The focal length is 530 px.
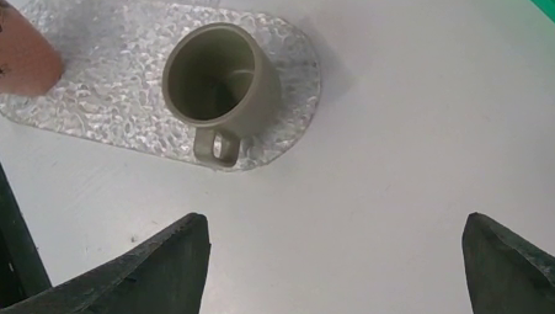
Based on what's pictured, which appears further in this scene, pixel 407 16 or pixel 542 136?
pixel 407 16

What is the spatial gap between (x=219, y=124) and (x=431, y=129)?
130mm

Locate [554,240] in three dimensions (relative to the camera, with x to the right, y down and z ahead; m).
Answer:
(0.157, 0.048, 0.284)

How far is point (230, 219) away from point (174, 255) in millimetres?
241

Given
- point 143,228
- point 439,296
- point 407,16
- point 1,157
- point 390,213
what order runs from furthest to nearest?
point 1,157, point 143,228, point 407,16, point 390,213, point 439,296

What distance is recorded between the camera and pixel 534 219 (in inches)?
11.45

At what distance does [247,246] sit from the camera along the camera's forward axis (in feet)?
1.147

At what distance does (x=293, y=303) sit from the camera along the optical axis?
329 millimetres

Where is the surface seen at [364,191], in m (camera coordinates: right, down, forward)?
(0.056, 0.022, 0.331)

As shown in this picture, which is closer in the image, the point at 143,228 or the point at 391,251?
the point at 391,251

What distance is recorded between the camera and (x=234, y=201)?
0.362 m

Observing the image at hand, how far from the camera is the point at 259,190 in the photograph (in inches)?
14.09

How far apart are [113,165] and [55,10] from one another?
157 mm

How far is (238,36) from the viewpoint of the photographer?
1.080 ft

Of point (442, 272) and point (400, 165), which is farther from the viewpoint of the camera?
point (400, 165)

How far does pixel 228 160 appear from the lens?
1.139 ft

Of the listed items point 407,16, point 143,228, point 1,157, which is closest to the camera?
point 407,16

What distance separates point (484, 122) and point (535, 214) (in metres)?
0.064

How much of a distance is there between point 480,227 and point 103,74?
0.363 m

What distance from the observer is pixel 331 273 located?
0.325 metres

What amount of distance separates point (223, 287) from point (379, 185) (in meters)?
0.120

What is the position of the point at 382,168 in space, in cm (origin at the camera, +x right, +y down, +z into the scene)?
(6.7, 0.7, 33.1)

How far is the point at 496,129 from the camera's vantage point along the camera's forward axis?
12.29 inches
